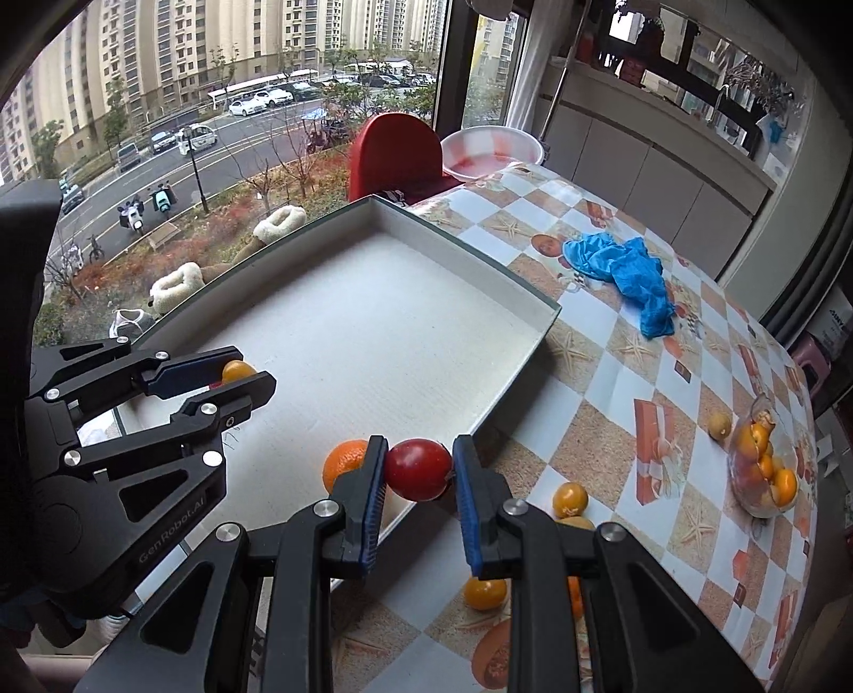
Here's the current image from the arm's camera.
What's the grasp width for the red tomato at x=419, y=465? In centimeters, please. About 2.2 centimetres
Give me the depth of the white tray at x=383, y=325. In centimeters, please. About 24.4 centimetres
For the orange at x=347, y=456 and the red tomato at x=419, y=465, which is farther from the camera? The orange
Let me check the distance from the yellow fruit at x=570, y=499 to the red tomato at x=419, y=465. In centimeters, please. About 11.8 centimetres
